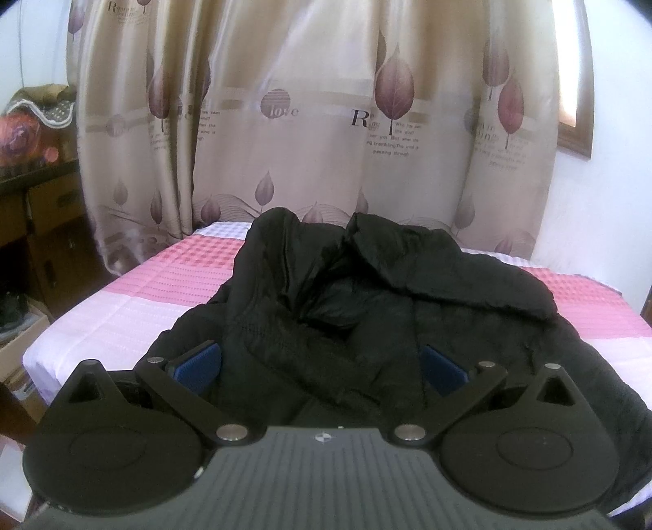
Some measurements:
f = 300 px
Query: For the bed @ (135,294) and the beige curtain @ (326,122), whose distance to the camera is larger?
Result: The beige curtain
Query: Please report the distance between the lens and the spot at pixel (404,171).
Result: 26 inches
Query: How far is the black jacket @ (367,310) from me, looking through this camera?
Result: 16 inches
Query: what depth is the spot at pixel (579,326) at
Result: 17 inches
